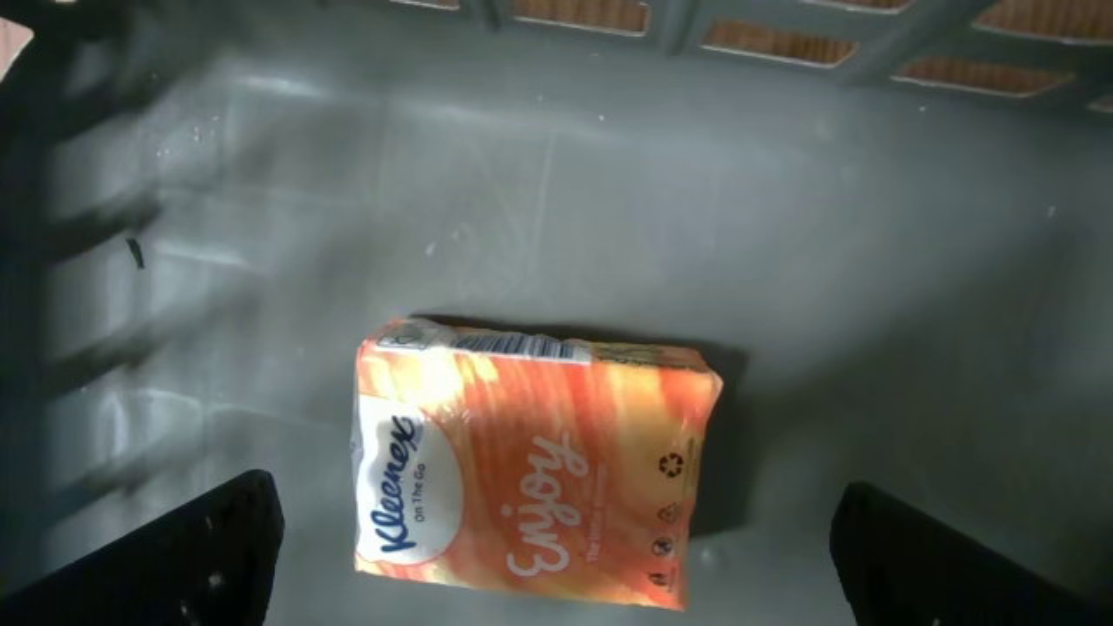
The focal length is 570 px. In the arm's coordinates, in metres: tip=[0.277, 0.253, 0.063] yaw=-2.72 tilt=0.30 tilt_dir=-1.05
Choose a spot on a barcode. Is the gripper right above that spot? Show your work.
Barcode: pixel (512, 345)
Spot straight below the gripper: (559, 474)
Offset right in the image ≈ -0.010 m
Offset up in the image ≈ 0.024 m
Image right, in the arm's axes = (cos(yaw), sin(yaw)) = (cos(-2.72), sin(-2.72)) = (-0.912, -0.409)
Image up, in the arm's axes = (-sin(yaw), cos(yaw)) = (0.409, -0.912)
Move = offset right · image right + offset up · image up = -0.010 · (-0.912, -0.409) + 0.024 · (0.409, -0.912) = (0.019, -0.018) m
Goal = tip + move = (0.277, 0.253) + (0.019, -0.018) = (0.296, 0.235) m
Distance to move = √(0.019² + (-0.018)²) = 0.026 m
Lined up (within 0.02 m)? 0.026 ≥ 0.02, so no
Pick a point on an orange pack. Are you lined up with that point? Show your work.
Orange pack: pixel (527, 435)
Spot straight below the gripper: (559, 474)
Offset right in the image ≈ -0.006 m
Offset up in the image ≈ 0.008 m
Image right, in the arm's axes = (cos(yaw), sin(yaw)) = (cos(-2.72), sin(-2.72)) = (-0.912, -0.409)
Image up, in the arm's axes = (-sin(yaw), cos(yaw)) = (0.409, -0.912)
Move = offset right · image right + offset up · image up = -0.006 · (-0.912, -0.409) + 0.008 · (0.409, -0.912) = (0.009, -0.005) m
Goal = tip + move = (0.277, 0.253) + (0.009, -0.005) = (0.286, 0.248) m
Distance to move = √(0.009² + (-0.005)²) = 0.010 m
Lined up (within 0.02 m)? 0.010 < 0.02, so yes
